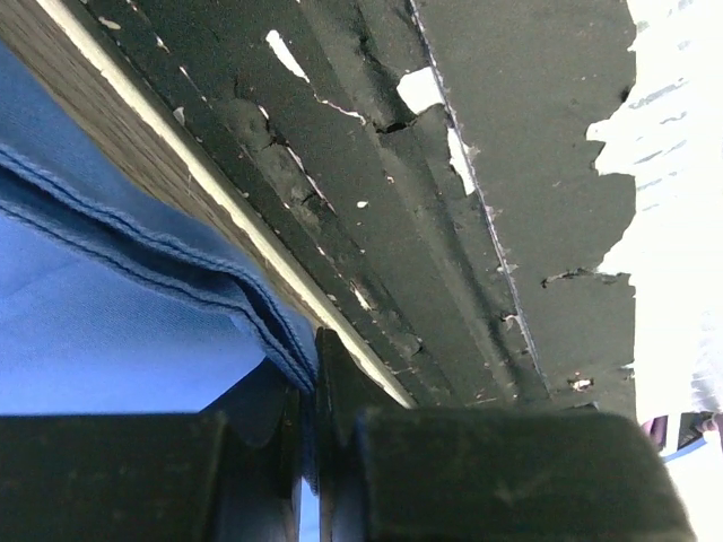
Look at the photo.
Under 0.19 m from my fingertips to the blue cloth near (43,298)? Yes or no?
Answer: Yes
